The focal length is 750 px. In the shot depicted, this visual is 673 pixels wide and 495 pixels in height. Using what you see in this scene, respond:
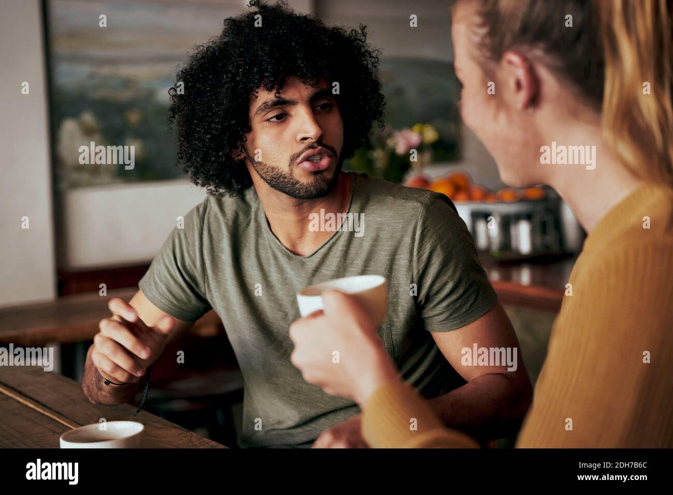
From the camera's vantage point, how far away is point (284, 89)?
1448mm

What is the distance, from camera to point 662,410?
27.3 inches

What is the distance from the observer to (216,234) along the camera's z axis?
148 centimetres

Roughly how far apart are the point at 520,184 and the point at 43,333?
176 centimetres

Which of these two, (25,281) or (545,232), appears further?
(25,281)

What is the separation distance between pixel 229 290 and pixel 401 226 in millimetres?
357

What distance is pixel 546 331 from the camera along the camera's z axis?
2479 millimetres

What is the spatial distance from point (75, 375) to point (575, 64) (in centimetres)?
222

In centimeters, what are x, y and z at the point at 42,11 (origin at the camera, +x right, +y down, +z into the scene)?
(-140, -112, 357)

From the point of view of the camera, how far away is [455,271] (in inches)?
51.3

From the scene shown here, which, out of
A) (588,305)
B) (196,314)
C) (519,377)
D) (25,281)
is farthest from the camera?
(25,281)

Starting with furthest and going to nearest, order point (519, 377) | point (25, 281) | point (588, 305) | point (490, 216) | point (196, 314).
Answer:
point (25, 281) → point (490, 216) → point (196, 314) → point (519, 377) → point (588, 305)

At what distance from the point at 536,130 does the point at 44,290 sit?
3.37 m

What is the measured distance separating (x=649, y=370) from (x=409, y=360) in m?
0.72

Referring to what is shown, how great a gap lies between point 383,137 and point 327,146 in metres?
1.55

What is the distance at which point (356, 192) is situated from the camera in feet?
4.72

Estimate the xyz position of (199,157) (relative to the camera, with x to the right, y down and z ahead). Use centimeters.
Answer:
(-31, -20, 168)

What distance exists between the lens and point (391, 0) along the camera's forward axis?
16.4ft

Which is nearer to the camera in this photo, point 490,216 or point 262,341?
point 262,341

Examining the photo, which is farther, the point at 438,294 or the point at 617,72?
the point at 438,294

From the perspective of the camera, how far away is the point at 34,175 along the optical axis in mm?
3605

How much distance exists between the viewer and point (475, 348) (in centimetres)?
128
